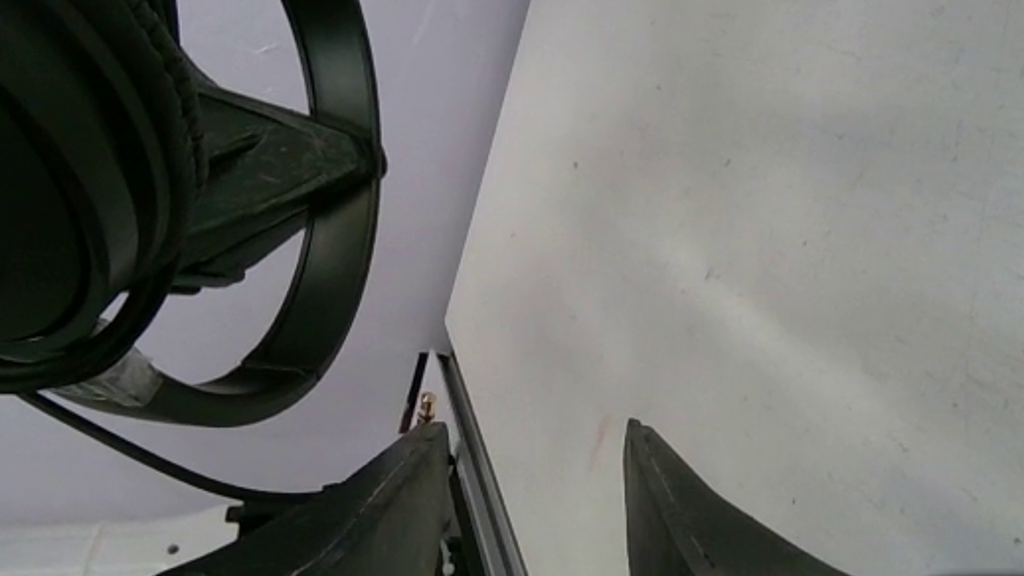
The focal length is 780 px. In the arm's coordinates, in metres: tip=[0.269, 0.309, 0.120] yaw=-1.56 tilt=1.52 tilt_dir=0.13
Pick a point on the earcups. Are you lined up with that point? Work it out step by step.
Earcups: at (26, 169)
Going straight down, the gripper lands at: (535, 444)
Error right in the image ≈ 0.025 m (as if seen from straight overhead; perspective puts the point's pixel left of the landing spot)
Error up in the image ≈ 0.014 m
Image right, in the arm's axes = (cos(yaw), sin(yaw)) = (cos(-1.56), sin(-1.56)) = (0.011, -1.000)
Image up, in the arm's axes = (-sin(yaw), cos(yaw)) = (1.000, 0.011)
Move = error right × image right + error up × image up = 0.025 × (0.011, -1.000) + 0.014 × (1.000, 0.011) = (0.014, -0.025) m
Target = tip + move = (0.269, 0.309) + (0.014, -0.025) = (0.283, 0.284) m
Distance to move = √(0.014² + (-0.025)²) = 0.029 m
Lined up (within 0.02 m)? 0.029 ≥ 0.02, so no
